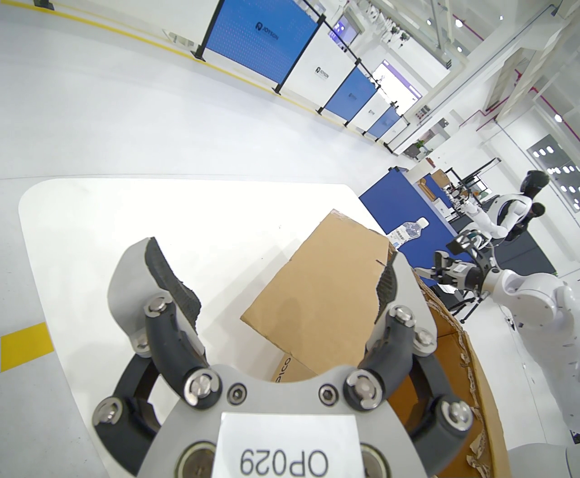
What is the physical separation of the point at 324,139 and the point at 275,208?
11.524 feet

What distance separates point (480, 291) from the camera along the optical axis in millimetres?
464

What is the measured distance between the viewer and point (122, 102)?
1279mm

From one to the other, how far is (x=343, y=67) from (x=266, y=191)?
4.332m

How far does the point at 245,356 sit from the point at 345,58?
15.151ft

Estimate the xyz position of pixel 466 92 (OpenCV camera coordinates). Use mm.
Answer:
(4265, -3488, 4634)

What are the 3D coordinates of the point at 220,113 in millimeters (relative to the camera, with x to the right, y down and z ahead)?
(-558, -1199, 1965)

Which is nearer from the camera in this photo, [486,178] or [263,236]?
[263,236]

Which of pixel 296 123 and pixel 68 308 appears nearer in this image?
pixel 68 308

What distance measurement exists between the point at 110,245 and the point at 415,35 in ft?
24.023

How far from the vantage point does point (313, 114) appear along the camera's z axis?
4.051 metres

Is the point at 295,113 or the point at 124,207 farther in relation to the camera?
the point at 295,113

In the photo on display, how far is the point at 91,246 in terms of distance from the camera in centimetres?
24.4

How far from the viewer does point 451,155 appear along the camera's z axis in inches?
230.49

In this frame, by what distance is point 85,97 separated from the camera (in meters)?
1.124

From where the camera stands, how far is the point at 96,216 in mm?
265

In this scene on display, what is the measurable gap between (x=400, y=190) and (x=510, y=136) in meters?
7.023

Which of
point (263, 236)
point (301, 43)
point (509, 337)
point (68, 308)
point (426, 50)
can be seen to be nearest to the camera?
point (68, 308)

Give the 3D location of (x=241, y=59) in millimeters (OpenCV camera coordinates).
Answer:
(-496, -2302, 2608)

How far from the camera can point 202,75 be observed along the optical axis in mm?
2177

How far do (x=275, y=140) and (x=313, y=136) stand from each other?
1.156 meters

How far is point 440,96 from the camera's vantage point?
4910mm

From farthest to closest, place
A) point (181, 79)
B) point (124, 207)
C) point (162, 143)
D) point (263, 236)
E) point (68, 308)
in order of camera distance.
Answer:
point (181, 79) → point (162, 143) → point (263, 236) → point (124, 207) → point (68, 308)
